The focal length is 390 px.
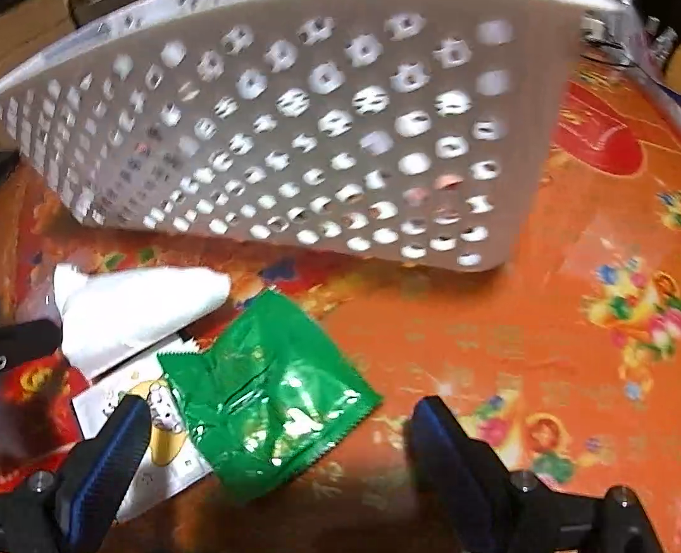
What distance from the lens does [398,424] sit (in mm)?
135

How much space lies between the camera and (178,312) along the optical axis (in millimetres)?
149

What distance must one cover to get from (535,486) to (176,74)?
0.497 feet

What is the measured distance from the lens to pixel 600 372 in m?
0.135

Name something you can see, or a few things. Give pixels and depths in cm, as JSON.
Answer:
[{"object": "green foil packet", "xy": [274, 385], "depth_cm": 13.3}, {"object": "folded white cloth", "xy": [135, 312], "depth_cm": 14.4}]

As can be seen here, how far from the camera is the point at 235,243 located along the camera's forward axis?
203mm

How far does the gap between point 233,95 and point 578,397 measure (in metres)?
0.167

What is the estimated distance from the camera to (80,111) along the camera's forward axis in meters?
0.125

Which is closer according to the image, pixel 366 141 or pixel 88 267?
pixel 366 141

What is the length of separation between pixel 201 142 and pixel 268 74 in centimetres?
4.2

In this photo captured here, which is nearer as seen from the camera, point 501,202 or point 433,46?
point 433,46

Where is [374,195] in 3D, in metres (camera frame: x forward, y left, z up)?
(0.135, -0.013, 0.029)

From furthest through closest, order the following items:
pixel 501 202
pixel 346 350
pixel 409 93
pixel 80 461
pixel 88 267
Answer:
pixel 88 267 > pixel 346 350 > pixel 501 202 > pixel 409 93 > pixel 80 461

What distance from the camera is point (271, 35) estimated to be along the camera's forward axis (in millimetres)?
90

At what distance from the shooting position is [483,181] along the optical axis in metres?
0.119

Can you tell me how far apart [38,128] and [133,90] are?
8.1 cm

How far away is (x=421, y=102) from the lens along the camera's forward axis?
0.100m

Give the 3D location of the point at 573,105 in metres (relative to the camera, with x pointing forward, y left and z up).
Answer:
(0.278, -0.213, 0.152)
